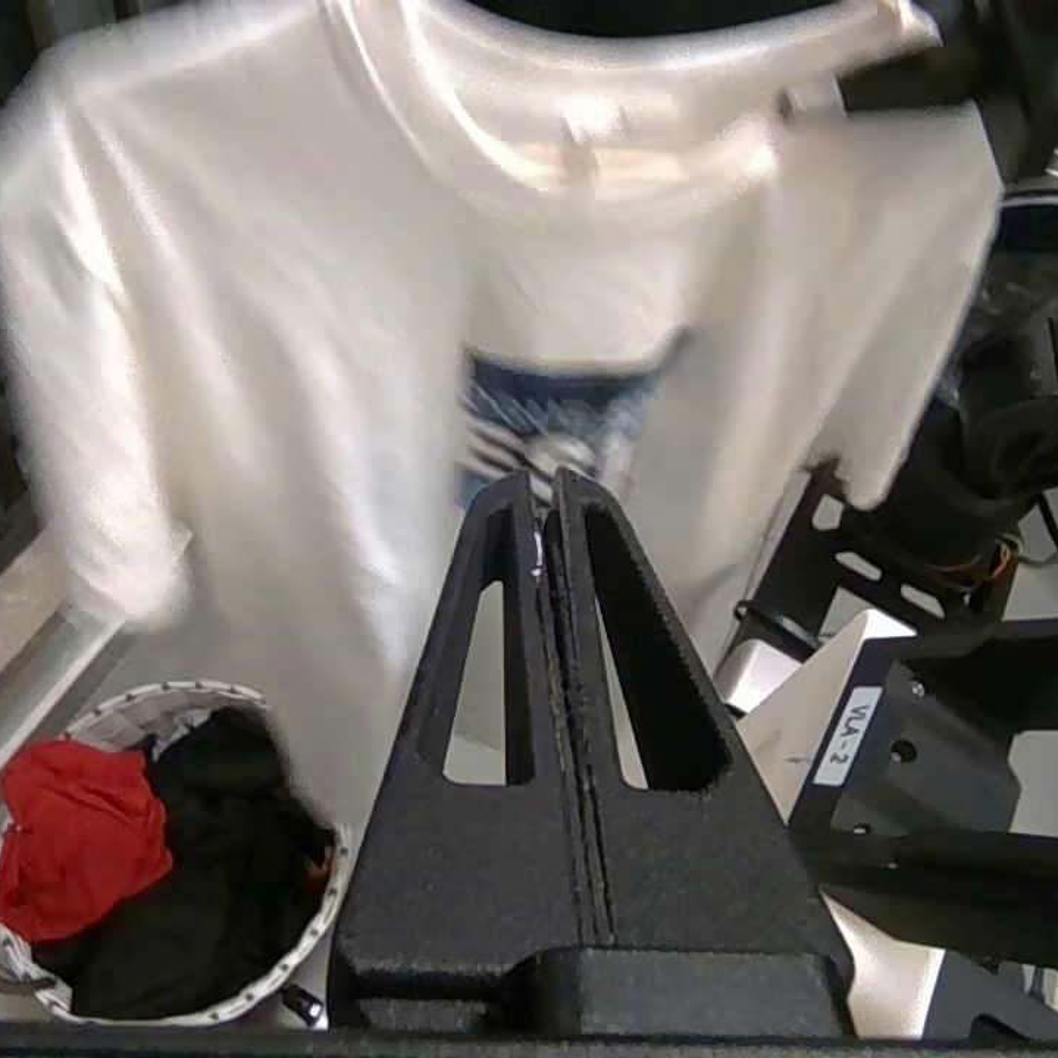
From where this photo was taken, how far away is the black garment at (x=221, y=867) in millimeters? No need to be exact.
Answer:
1004
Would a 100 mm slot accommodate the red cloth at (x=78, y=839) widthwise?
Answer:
No.
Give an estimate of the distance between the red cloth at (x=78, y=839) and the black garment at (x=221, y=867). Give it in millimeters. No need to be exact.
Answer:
146
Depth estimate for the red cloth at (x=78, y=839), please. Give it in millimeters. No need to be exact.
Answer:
955
